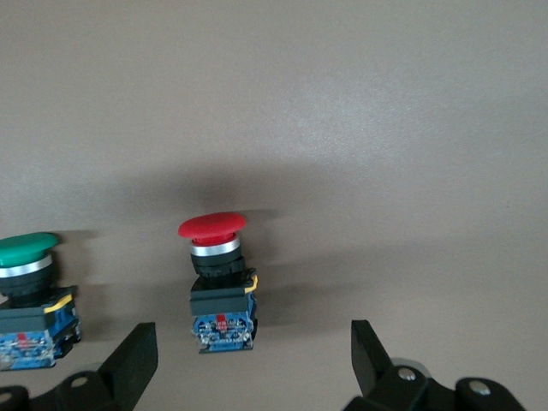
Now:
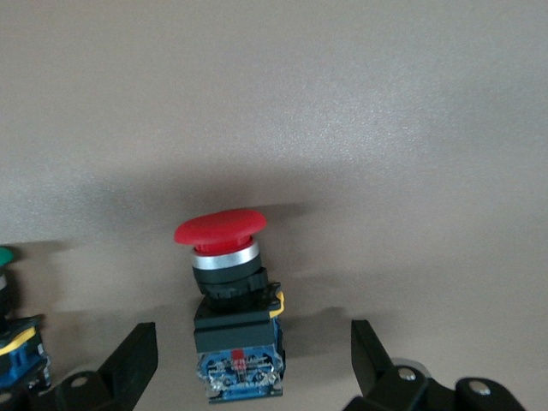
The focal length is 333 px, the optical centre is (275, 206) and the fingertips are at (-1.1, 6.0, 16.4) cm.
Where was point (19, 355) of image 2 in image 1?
[60, 314]
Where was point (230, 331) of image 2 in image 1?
[216, 301]
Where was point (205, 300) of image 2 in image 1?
[199, 278]
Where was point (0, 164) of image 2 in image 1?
[46, 170]
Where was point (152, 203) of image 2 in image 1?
[162, 203]
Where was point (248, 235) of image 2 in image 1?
[232, 232]
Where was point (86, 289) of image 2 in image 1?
[109, 268]
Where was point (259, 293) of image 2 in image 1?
[239, 274]
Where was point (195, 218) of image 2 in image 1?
[193, 218]
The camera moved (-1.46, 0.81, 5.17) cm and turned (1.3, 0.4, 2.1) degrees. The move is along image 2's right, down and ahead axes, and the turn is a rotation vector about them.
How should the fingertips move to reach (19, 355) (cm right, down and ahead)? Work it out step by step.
Match in image 1: (60, 314)
Lens distortion: small
Without the rotation = (60, 314) rotated by (-1.3, -0.4, -2.1) degrees = (59, 331)
Disparity in x = 59 - 19 = 40 px
Pixels from centre = 59 - 275 = -216 px
Depth = (focal length × move right - pixels from centre × move ahead) / disparity = (333 × (-1.46) - (-216) × 5.17) / 40 = (-486.18 - (-1116.72)) / 40 = 630.54 / 40 = 15.8 cm
Right of the camera ≈ -12.3 cm
Down from the camera ≈ 7.2 cm
Offset = (right, down, depth) - fingertips = (-12.3, 7.2, 15.8) - (-1.1, 6.0, 16.4) = (-11.2, 1.2, -0.6) cm
Between the fingers? no
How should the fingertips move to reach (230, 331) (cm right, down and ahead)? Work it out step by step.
Match in image 1: (216, 301)
Lens distortion: small
Without the rotation = (216, 301) rotated by (-1.3, -0.4, -2.1) degrees = (217, 312)
Disparity in y = 312 - 331 = -19 px
Pixels from centre = 312 - 206 = 106 px
Depth = (focal length × move down - pixels from centre × move ahead) / disparity = (333 × 0.81 - 106 × 5.17) / (-19) = (269.73 - 548.02) / (-19) = -278.29 / (-19) = 14.6 cm
Right of the camera = (x - centre x) × depth / focal length = (230 - 275) × 14.6 / 333 = -2.0 cm
Down from the camera = (y - centre y) × depth / focal length = (331 - 206) × 14.6 / 333 = 5.5 cm
Offset = (right, down, depth) - fingertips = (-2.0, 5.5, 14.6) - (-1.1, 6.0, 16.4) = (-0.9, -0.5, -1.8) cm
Between the fingers? yes
